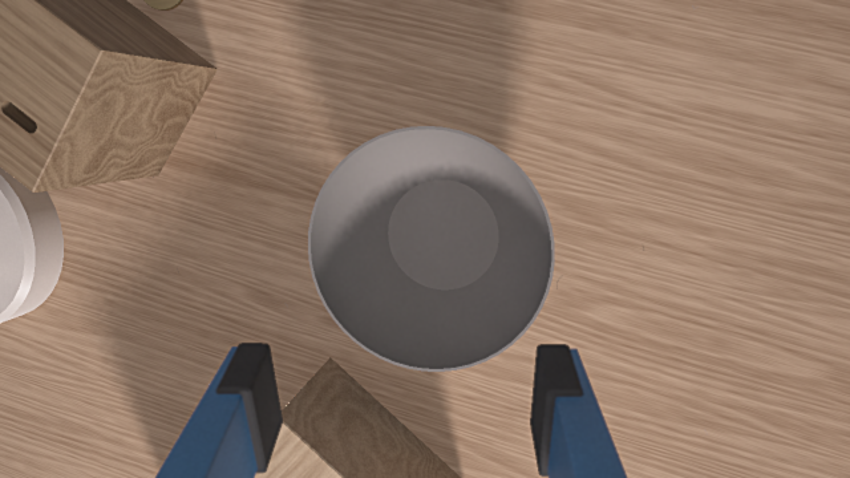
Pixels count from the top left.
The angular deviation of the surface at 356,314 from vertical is 24°.
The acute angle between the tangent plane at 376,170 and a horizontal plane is 57°.
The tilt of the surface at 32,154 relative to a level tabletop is 0°.
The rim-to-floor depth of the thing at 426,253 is 3.5 cm.
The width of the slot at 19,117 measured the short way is 0.5 cm.
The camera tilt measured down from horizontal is 74°.
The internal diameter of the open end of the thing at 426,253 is 8.8 cm.
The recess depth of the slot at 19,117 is 0.8 cm.
